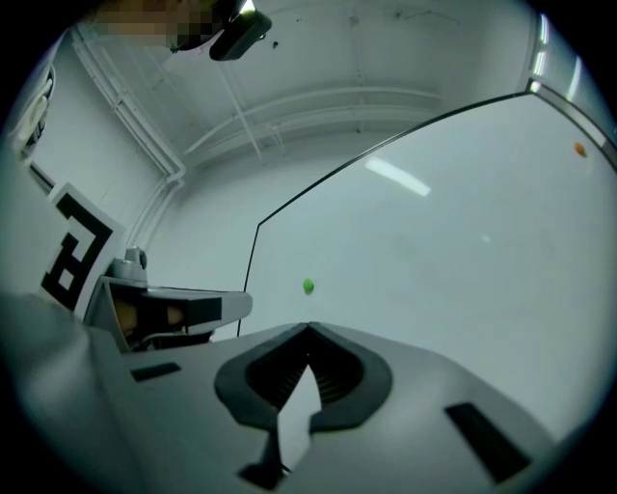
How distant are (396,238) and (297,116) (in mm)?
2125

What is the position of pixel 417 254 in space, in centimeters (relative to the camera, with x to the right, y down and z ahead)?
(17.3, 1.1, 20.3)

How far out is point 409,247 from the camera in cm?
21.7

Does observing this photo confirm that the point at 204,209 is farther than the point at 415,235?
Yes

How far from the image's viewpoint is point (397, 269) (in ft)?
0.714

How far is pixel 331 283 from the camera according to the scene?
301 millimetres

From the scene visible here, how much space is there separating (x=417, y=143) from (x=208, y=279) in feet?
5.103

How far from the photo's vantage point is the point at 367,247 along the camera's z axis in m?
0.274

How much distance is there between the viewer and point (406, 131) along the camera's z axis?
0.994ft

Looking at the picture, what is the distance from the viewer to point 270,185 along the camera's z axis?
4.973 feet

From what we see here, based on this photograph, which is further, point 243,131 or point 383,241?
point 243,131

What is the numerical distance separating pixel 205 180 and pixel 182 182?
1.292 ft

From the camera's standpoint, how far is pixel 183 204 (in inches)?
72.98

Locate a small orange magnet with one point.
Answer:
(578, 149)

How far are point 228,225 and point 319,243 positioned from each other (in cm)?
134.2

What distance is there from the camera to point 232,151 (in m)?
2.095

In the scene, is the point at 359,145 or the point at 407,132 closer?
the point at 407,132

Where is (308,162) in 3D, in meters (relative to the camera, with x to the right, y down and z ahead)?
(-0.026, -1.017, 1.596)
